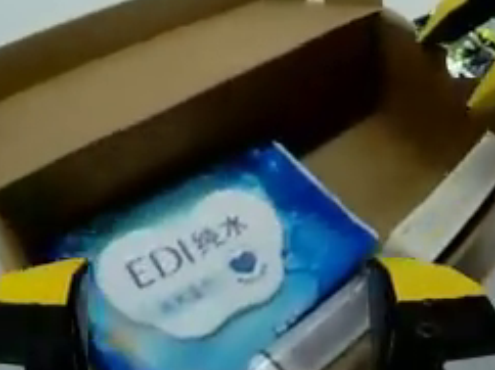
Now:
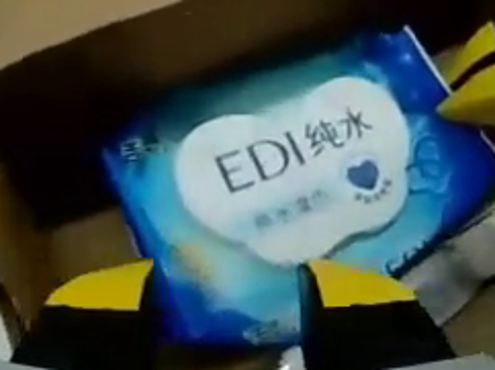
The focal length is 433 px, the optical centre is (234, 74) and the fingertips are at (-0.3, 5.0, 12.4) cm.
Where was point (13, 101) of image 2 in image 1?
[17, 208]
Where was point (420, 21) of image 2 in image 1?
[308, 120]
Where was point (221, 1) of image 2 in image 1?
[167, 114]
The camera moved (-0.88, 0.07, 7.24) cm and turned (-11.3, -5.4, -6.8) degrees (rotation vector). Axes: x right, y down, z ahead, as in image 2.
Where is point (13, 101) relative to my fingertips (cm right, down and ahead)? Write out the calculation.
Same point in image 1: (17, 208)
Lens distortion: too large to triangulate
Depth ≈ 14.2 cm
Right of the camera ≈ -8.0 cm
Down from the camera ≈ 1.0 cm
Offset = (right, down, depth) − fingertips = (-8.0, 1.0, 14.2) − (-0.3, 5.0, 12.4) = (-7.7, -4.0, 1.8) cm
Between the fingers? no
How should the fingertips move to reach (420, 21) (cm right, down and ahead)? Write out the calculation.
Same point in image 1: (308, 120)
Lens distortion: too large to triangulate
Depth ≈ 24.2 cm
Right of the camera ≈ 11.2 cm
Down from the camera ≈ -3.2 cm
Offset = (right, down, depth) − fingertips = (11.2, -3.2, 24.2) − (-0.3, 5.0, 12.4) = (11.5, -8.2, 11.8) cm
Between the fingers? no
